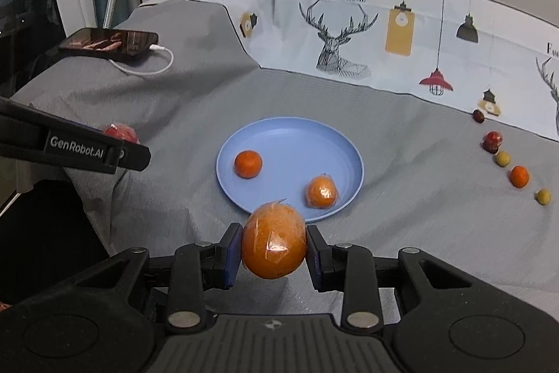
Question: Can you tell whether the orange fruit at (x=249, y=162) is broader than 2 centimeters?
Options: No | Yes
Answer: Yes

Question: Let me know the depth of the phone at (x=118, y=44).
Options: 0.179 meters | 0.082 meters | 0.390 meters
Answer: 0.390 meters

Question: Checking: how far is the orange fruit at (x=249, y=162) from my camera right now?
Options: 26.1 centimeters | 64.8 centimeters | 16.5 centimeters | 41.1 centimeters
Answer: 41.1 centimeters

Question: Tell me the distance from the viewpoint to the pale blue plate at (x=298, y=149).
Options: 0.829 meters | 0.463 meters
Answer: 0.463 meters

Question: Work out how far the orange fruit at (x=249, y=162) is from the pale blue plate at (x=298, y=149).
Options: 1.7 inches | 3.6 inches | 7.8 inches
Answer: 3.6 inches

